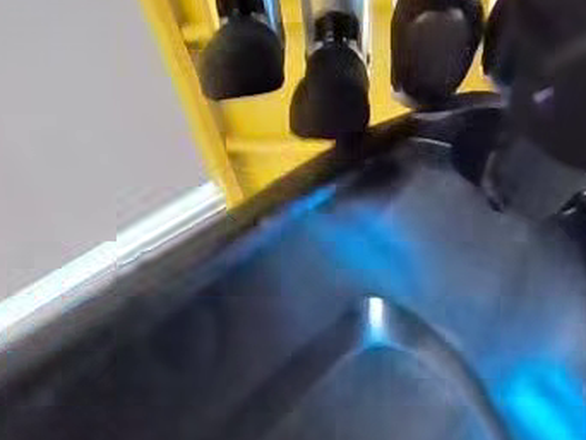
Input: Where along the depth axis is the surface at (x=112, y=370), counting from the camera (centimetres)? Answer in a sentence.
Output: The camera is separated from the surface at (x=112, y=370) by 6.5 centimetres.
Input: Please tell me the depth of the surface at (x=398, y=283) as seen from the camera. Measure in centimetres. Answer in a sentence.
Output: The estimated depth of the surface at (x=398, y=283) from the camera is 9.1 centimetres.
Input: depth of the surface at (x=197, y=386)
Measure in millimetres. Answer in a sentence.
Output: From the lens, the surface at (x=197, y=386) is about 68 millimetres away.
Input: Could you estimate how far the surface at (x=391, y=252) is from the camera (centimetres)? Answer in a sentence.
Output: The distance between the lens and the surface at (x=391, y=252) is 9.3 centimetres.
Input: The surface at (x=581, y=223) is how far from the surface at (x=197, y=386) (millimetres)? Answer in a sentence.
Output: The segment joining the surface at (x=197, y=386) and the surface at (x=581, y=223) has a length of 106 millimetres.
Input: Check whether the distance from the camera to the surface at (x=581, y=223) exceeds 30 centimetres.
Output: no
